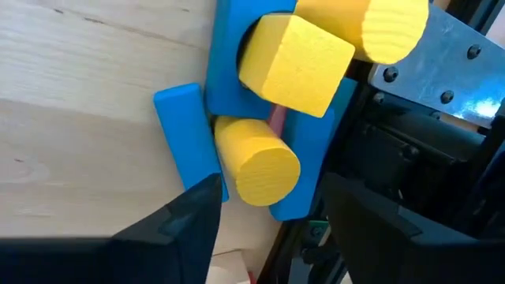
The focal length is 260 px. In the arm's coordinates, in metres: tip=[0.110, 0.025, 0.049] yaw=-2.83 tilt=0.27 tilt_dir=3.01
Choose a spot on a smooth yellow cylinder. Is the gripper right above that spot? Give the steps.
Smooth yellow cylinder: pixel (256, 161)
Going straight down, the gripper lands at: (269, 171)
Error right in the image ≈ -0.006 m
Error up in the image ≈ 0.007 m
Image right, in the arm's axes = (cos(yaw), sin(yaw)) = (cos(-2.83), sin(-2.83)) = (-0.952, -0.307)
Image up, in the arm's axes = (-sin(yaw), cos(yaw)) = (0.307, -0.952)
Move = error right × image right + error up × image up = -0.006 × (-0.952, -0.307) + 0.007 × (0.307, -0.952) = (0.008, -0.005) m
Target = tip + move = (0.110, 0.025) + (0.008, -0.005) = (0.118, 0.020) m
Distance to move = √(0.008² + (-0.005)²) = 0.009 m
Lined up (within 0.02 m)? 0.009 < 0.02, so yes
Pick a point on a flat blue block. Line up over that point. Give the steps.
Flat blue block: pixel (185, 134)
Going straight down, the gripper lands at: (269, 171)
Error right in the image ≈ -0.036 m
Error up in the image ≈ 0.003 m
Image right, in the arm's axes = (cos(yaw), sin(yaw)) = (cos(-2.83), sin(-2.83)) = (-0.952, -0.307)
Image up, in the arm's axes = (-sin(yaw), cos(yaw)) = (0.307, -0.952)
Move = error right × image right + error up × image up = -0.036 × (-0.952, -0.307) + 0.003 × (0.307, -0.952) = (0.035, 0.008) m
Target = tip + move = (0.110, 0.025) + (0.035, 0.008) = (0.145, 0.033) m
Distance to move = √(0.035² + 0.008²) = 0.036 m
Already lined up (within 0.02 m)? 0.036 ≥ 0.02, so no
